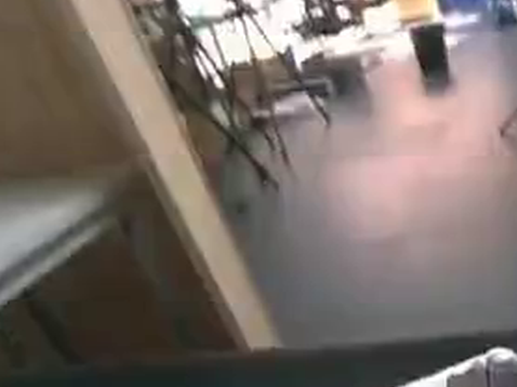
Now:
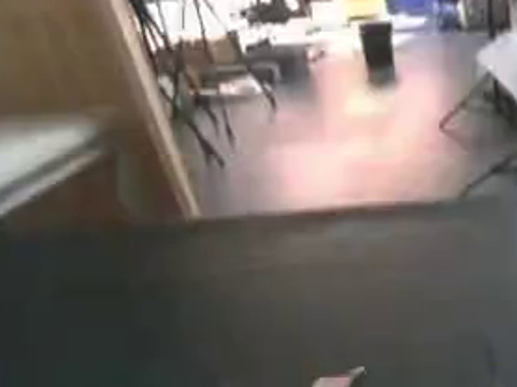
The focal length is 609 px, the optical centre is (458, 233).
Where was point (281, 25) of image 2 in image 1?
[334, 36]
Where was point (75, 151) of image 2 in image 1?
[75, 227]
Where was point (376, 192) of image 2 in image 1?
[436, 211]
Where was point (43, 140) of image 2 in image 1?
[41, 215]
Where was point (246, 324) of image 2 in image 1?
out of view
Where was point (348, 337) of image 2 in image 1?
out of view
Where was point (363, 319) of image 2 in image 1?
out of view
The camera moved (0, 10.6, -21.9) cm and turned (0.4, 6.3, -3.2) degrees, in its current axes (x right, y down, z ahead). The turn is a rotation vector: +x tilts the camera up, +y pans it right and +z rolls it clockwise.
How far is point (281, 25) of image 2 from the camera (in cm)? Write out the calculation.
Match in image 1: (334, 36)
Lens distortion: small
Corrected for the turn = (334, 36) rotated by (-0.4, -6.3, 3.2) degrees = (274, 27)
Parallax in x = 274 - 281 = -7 px, too small to triangulate
Depth by eye ≈ 605.1 cm
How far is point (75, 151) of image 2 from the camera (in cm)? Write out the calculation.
Match in image 1: (75, 227)
Lens distortion: too large to triangulate
Depth by eye ≈ 105.9 cm
